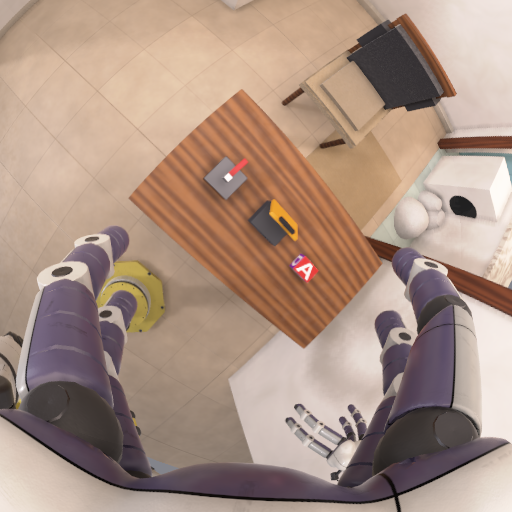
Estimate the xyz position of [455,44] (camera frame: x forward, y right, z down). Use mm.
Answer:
(1268, 1759, -1865)

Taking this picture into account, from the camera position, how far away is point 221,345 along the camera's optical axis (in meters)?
2.083

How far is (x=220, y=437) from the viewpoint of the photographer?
7.869ft

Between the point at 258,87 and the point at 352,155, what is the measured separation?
926 millimetres

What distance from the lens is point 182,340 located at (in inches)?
77.97

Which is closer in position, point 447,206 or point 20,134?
point 20,134

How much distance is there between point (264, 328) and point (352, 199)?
1310 mm

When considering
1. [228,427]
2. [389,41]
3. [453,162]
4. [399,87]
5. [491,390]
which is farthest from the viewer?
[228,427]

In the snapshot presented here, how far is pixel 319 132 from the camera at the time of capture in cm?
183.6

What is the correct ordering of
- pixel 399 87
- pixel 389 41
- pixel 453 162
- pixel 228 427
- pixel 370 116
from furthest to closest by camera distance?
pixel 228 427, pixel 453 162, pixel 370 116, pixel 399 87, pixel 389 41

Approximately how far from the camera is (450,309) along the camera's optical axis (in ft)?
0.296

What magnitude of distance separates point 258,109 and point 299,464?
1.827 m

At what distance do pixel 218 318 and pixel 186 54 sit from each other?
2.024 m

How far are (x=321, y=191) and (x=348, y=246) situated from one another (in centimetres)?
31.9

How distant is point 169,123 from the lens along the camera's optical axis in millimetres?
1552

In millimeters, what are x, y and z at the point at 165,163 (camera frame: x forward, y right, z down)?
(945, -357, -365)

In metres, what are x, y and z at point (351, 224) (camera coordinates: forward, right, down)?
(1.234, 0.474, -0.156)

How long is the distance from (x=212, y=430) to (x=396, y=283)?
2.318 meters

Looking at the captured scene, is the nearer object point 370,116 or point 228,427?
point 370,116

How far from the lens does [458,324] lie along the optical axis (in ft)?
0.259

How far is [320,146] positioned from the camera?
72.51 inches

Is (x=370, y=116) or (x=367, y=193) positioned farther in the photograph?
(x=367, y=193)

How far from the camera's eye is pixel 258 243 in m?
1.132
